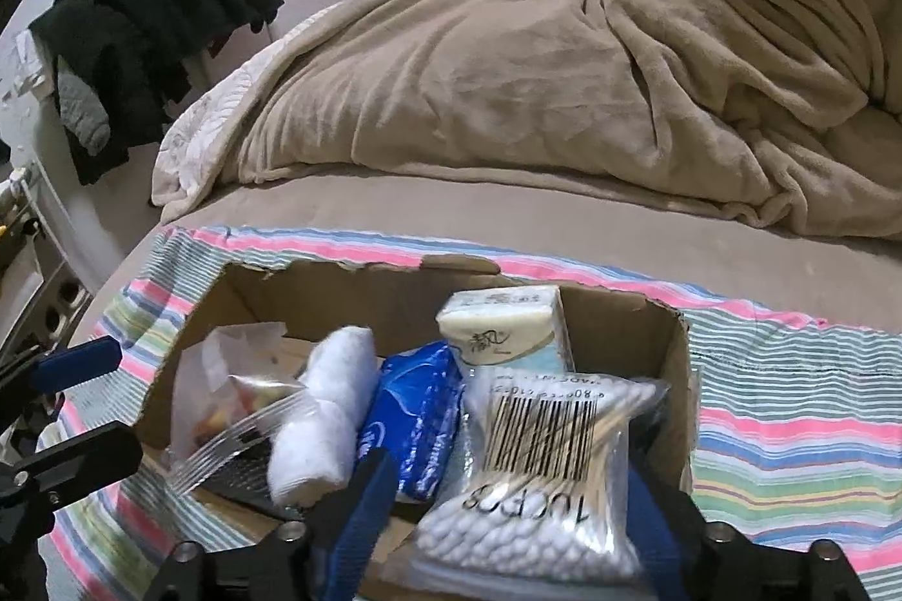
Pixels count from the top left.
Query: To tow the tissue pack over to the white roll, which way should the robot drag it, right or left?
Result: left
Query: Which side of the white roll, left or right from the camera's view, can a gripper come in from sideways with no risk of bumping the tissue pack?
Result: left
